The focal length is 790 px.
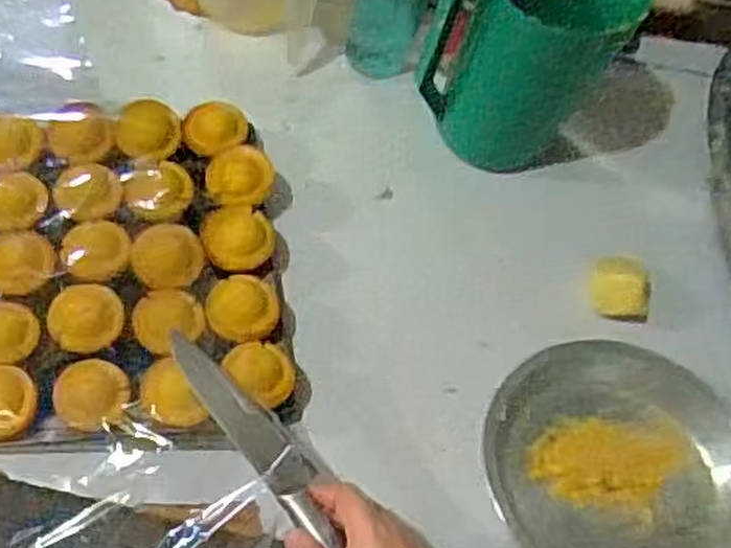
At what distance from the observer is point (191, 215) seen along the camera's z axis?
2.403 feet

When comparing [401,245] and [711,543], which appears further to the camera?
[401,245]

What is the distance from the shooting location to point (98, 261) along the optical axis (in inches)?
26.49

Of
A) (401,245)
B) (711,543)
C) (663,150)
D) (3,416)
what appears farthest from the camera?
(663,150)

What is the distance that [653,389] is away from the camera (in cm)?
73.3

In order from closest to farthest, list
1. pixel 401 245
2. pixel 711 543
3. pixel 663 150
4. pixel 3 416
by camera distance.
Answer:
pixel 3 416, pixel 711 543, pixel 401 245, pixel 663 150

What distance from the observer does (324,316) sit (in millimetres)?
743

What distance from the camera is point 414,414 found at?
705 mm

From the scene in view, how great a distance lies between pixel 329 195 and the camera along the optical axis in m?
0.80

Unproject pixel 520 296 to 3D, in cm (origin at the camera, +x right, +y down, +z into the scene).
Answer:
(14.7, 2.3, 82.0)

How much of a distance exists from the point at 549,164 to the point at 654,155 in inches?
4.19

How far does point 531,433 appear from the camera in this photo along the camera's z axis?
709 mm

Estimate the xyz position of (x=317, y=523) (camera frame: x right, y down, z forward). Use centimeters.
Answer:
(-3.5, 17.5, 55.2)

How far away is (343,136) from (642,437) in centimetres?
39.7

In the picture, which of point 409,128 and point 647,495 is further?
point 409,128

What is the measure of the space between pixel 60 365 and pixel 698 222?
2.079 ft

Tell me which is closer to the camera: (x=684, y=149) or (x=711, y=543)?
(x=711, y=543)

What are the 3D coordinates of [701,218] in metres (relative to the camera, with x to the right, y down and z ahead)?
(0.324, -0.054, 0.860)

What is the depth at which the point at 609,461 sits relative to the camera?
0.71 meters

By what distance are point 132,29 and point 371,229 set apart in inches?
13.86

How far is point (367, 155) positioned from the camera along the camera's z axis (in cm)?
82.5

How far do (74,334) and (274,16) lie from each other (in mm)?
369

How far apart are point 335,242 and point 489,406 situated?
0.692 feet
